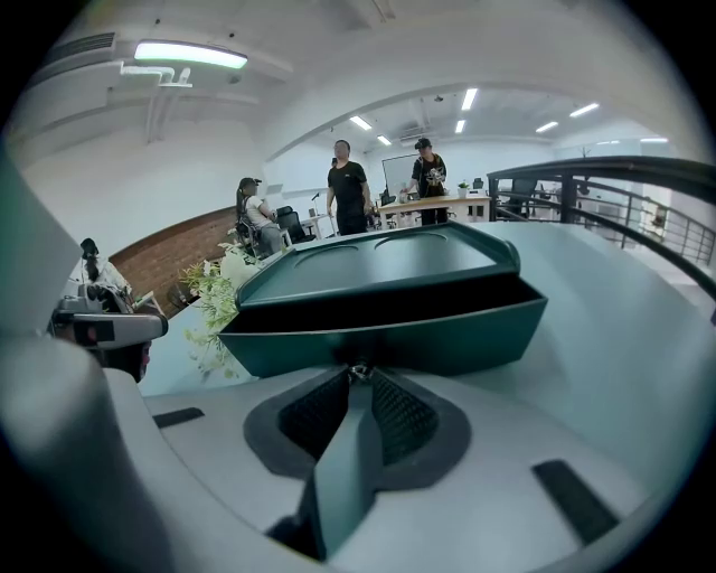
| camera-to-point column 352, row 254 distance | 0.184 meters |
| depth to point column 324, row 292 | 0.120 meters |
| distance from camera to point column 295, row 151 | 3.140 meters |
| larger camera distance point column 465, row 373 or point column 511, row 232 | Point column 511, row 232 |
| sensor-to-point column 396, row 386 distance | 0.078 meters |
| point-to-point distance point column 465, row 373–point column 443, row 283 | 0.078 meters |
| camera-to-point column 443, row 283 distance | 0.105 meters |
